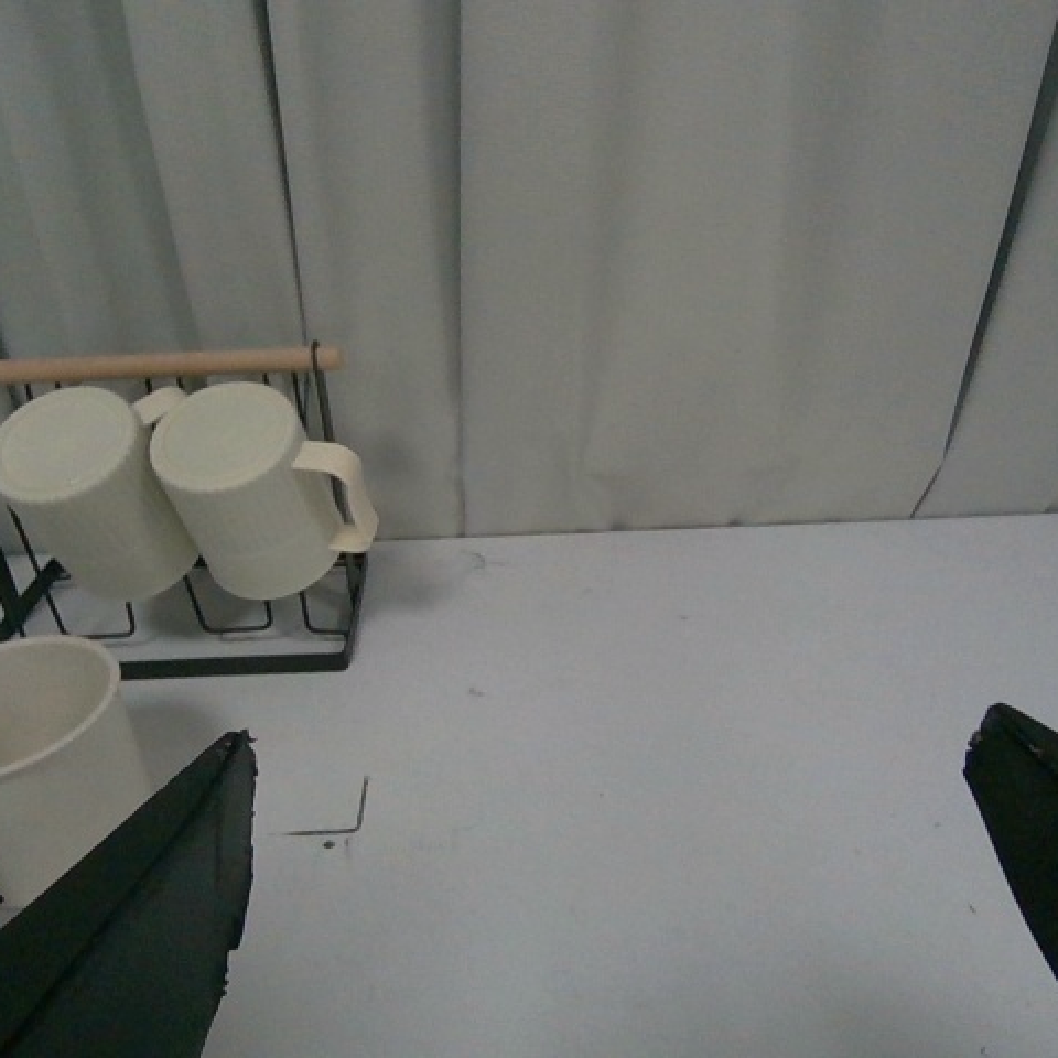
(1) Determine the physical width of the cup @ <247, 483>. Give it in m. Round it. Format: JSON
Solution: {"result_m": 0.09}
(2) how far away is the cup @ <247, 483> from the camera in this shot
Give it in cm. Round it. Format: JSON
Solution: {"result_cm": 42}
